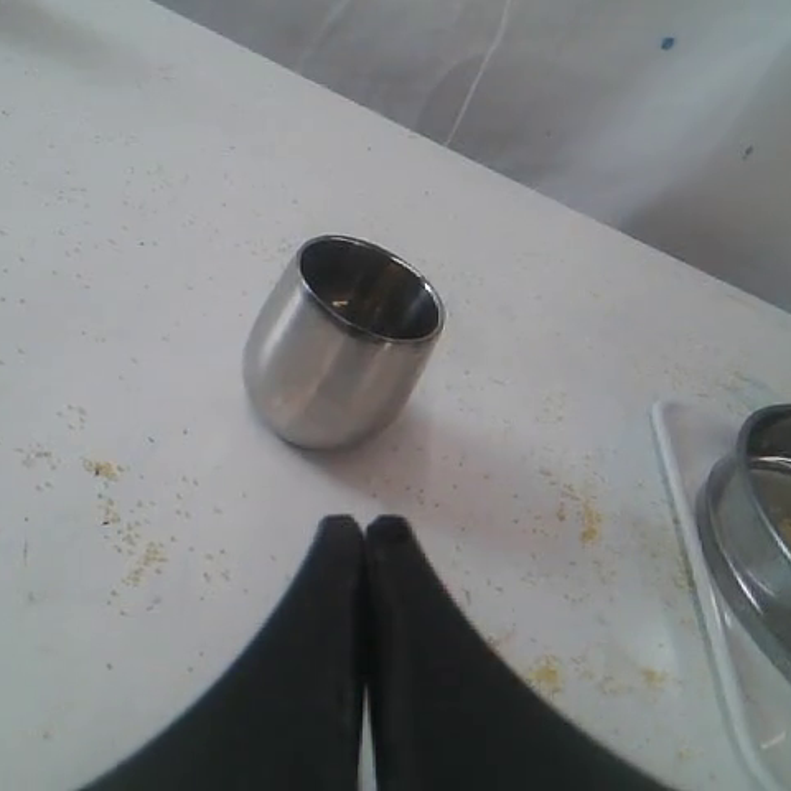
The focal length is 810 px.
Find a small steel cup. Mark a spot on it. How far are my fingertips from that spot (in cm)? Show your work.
Where the fingertips would meet: at (362, 575), depth ≈ 12.0 cm
Small steel cup: at (348, 325), depth ≈ 30.7 cm
Forward = object depth - fingertip depth = 30.7 - 12.0 = 18.7 cm
Right of the fingertips ≈ -0.3 cm
Down from the fingertips ≈ -4.5 cm
Total distance = √(forward² + right² + down²) = √(18.7² + (-0.3)² + (-4.5)²) = 19.2 cm
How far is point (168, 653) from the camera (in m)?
0.264
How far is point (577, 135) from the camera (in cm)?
75.6
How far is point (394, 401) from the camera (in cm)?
34.4
